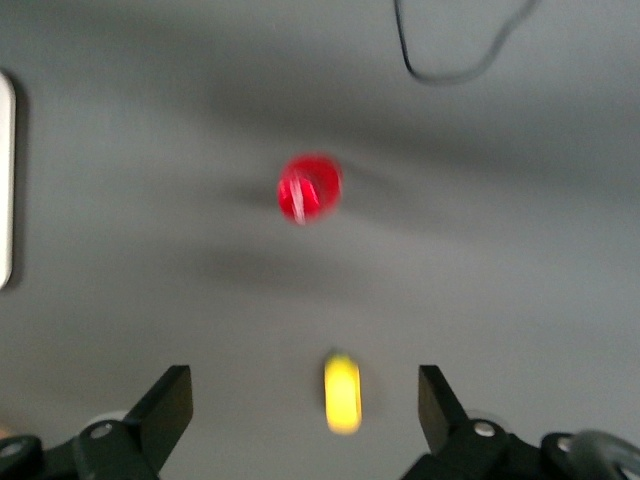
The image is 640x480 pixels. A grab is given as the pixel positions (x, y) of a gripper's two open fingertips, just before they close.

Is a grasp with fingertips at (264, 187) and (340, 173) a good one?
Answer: Yes

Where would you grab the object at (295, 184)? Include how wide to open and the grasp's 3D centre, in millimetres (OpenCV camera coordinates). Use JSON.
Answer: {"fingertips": [[305, 156], [315, 225]], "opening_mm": 50, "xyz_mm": [-10, -35, 280]}

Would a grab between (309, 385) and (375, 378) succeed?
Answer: Yes

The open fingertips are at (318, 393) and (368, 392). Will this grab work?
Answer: Yes

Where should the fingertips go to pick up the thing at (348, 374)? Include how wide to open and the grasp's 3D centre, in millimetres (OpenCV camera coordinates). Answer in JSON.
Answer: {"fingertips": [[318, 390], [367, 388]], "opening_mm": 58, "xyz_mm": [22, 178, 458]}

